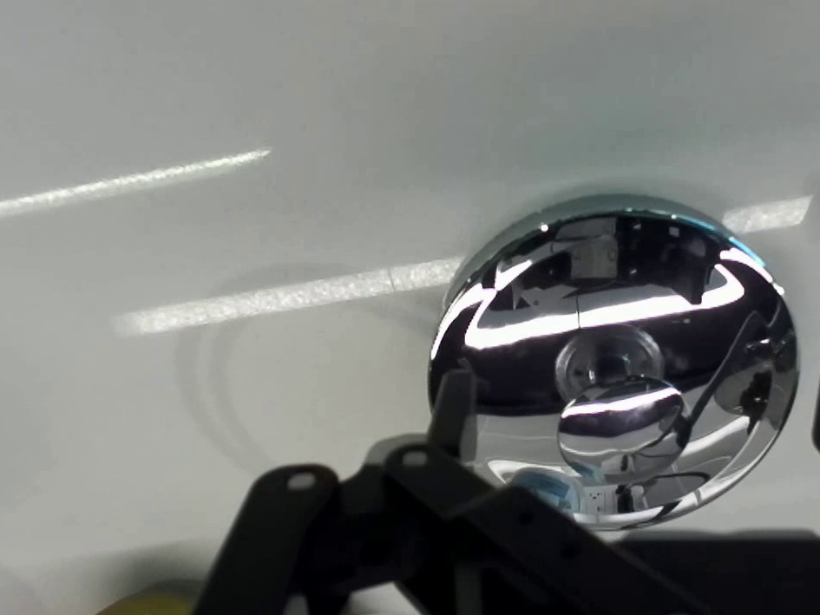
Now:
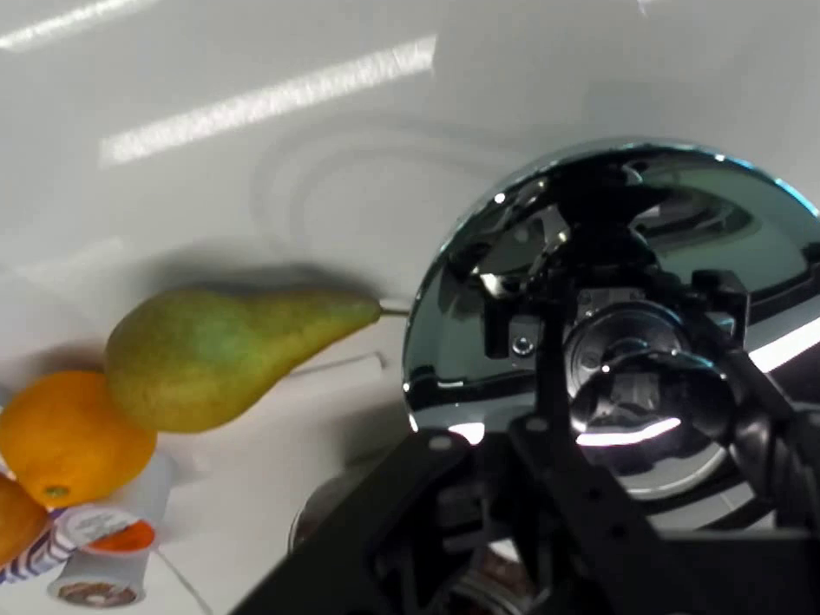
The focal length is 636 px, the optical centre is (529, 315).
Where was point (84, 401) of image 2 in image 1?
out of view
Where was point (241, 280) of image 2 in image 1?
hidden
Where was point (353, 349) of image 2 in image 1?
out of view
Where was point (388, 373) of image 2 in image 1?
out of view
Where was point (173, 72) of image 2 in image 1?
[202, 388]
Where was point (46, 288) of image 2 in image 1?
[10, 567]
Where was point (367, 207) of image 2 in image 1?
hidden
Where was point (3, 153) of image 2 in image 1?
[7, 440]
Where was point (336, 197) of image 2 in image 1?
hidden
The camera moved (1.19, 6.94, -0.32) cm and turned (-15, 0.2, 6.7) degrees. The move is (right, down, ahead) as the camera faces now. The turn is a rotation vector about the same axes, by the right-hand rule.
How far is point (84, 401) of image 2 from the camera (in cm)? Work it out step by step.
In image 1: out of view, so can't triangulate
Depth by eye ≈ 29.3 cm
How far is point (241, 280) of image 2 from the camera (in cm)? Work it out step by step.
In image 1: hidden, so can't triangulate
Depth by eye ≈ 29.5 cm
